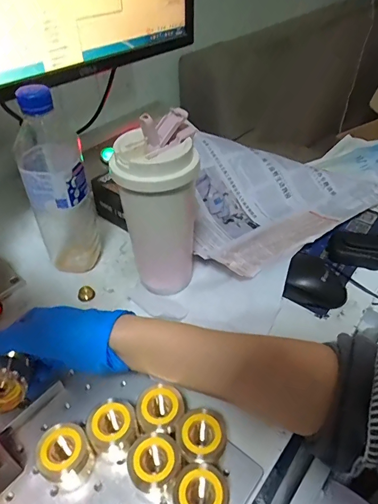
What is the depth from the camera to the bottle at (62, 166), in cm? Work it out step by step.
Edge pixels: (32, 84), (77, 272)
True span parallel to the image plane ≈ 22.7 cm
Span in pixels = √((77 - 32)² + (272 - 84)²) = 193 px
Focal length ≈ 370 px
Depth = focal length × true span / span in pixels = 370 × 22.7 / 193 = 43.5 cm
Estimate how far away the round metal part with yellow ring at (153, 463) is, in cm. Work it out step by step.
Edge pixels: (147, 434), (147, 491)
True span parallel to the image plane ≈ 4.5 cm
Span in pixels = 491 - 434 = 57 px
Depth = focal length × true span / span in pixels = 370 × 4.5 / 57 = 29.2 cm
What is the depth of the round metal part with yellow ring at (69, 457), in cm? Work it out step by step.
Edge pixels: (65, 423), (65, 491)
True span parallel to the image plane ≈ 5.5 cm
Span in pixels = 491 - 423 = 68 px
Depth = focal length × true span / span in pixels = 370 × 5.5 / 68 = 29.9 cm
